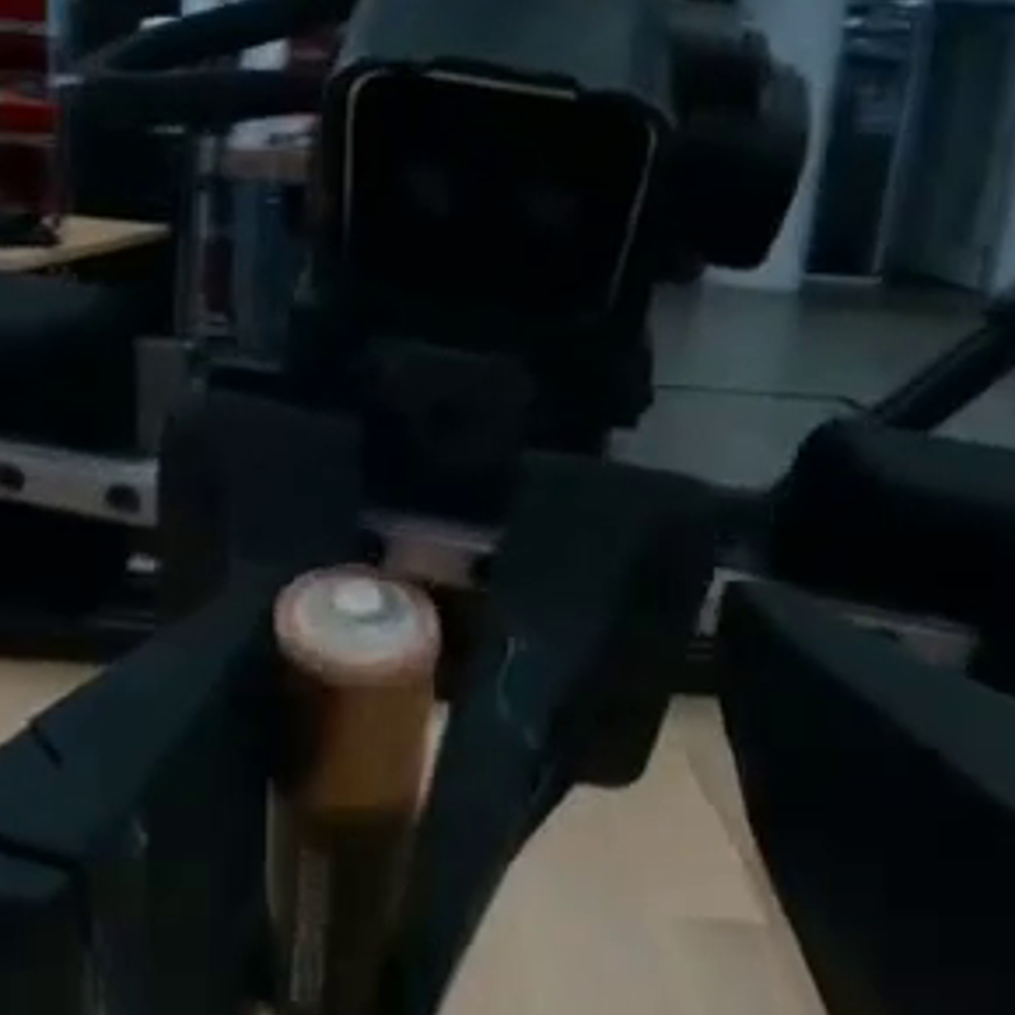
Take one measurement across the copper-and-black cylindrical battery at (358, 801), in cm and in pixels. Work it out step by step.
Physical span ~ 1.3 cm
Edge pixels: (274, 800), (418, 802)
Apparent span = sqrt((418 - 274)**2 + (802 - 800)**2) = 144 px
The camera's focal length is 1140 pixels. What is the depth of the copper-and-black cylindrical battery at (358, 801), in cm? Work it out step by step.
Depth = focal length * physical span / apparent span = 1140 * 1.3 / 144 = 10.3 cm
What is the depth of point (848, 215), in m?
4.892
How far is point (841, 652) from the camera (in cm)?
8.7
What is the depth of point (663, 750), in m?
0.510
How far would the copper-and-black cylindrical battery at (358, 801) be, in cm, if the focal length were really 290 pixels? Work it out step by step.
Depth = focal length * physical span / apparent span = 290 * 1.3 / 144 = 2.6 cm
